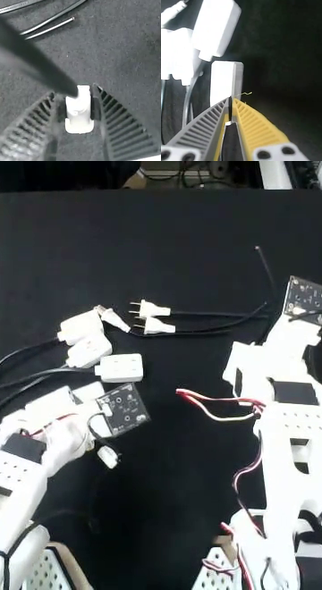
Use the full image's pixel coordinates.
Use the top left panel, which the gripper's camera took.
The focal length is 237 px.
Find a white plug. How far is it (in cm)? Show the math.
Pixel: (78, 112)
Opposite edges: (66, 109), (90, 109)
Size in the image = 90 - 66 = 24 px
True size ≈ 1.2 cm
Depth = focal length · true size / size in the image = 237 · 1.2 / 24 = 11.8 cm
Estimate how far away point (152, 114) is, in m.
0.173
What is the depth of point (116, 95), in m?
0.180
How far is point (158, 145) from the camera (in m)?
0.087
